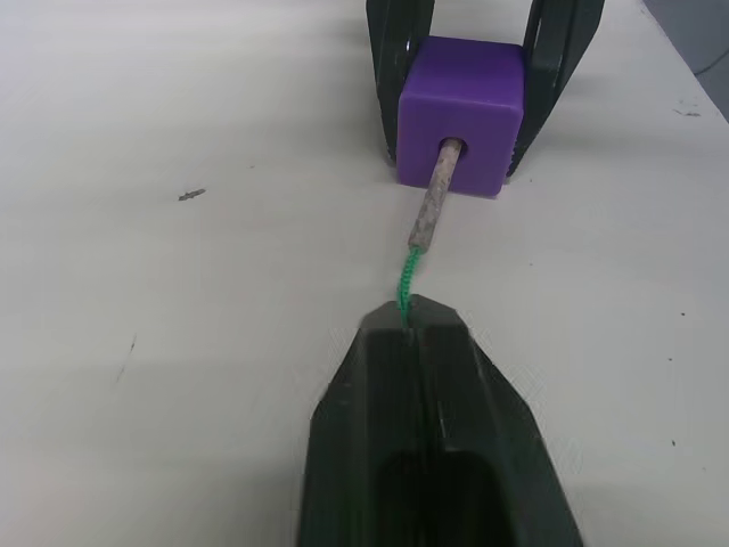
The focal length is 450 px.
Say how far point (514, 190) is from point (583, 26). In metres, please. 0.043 m
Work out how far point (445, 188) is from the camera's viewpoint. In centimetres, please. 11.2 cm
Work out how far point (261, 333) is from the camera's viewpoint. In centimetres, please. 10.2 cm
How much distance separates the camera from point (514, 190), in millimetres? 127 mm
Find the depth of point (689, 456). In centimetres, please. 8.7 cm
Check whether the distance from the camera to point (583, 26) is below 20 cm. Yes
